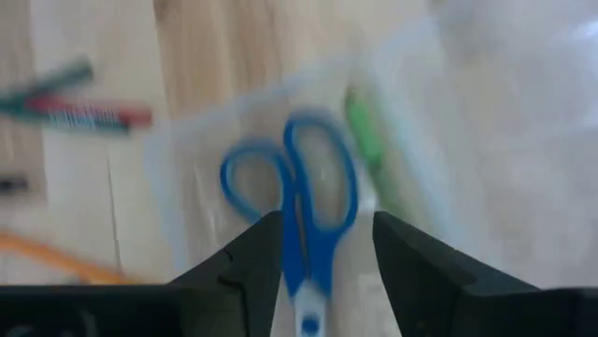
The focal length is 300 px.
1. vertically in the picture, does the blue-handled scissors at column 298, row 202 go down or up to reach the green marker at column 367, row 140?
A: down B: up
B
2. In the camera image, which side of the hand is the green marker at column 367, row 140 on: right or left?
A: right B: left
A
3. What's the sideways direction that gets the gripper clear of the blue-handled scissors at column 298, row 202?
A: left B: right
B
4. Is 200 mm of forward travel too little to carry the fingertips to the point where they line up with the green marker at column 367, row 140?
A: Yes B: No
B
